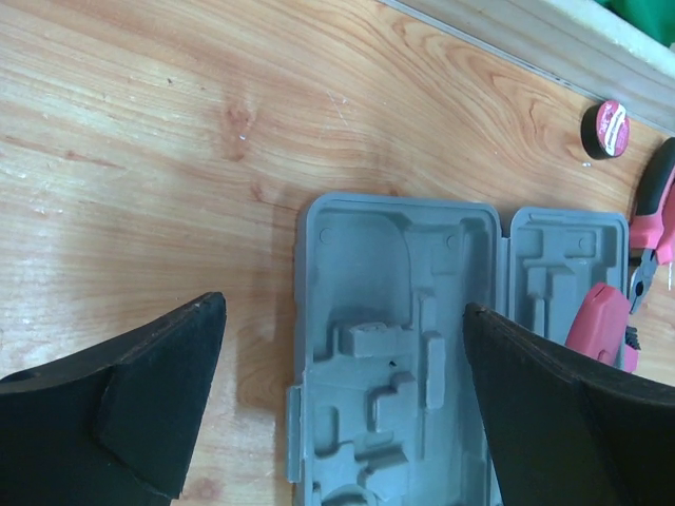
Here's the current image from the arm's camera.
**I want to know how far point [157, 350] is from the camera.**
Approx. 9.7 cm

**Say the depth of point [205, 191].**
Approx. 18.7 cm

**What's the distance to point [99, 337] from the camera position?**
Approx. 16.9 cm

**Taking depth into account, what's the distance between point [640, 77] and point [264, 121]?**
Approx. 25.4 cm

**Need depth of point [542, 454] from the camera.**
Approx. 8.7 cm

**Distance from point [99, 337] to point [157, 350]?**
Approx. 9.2 cm

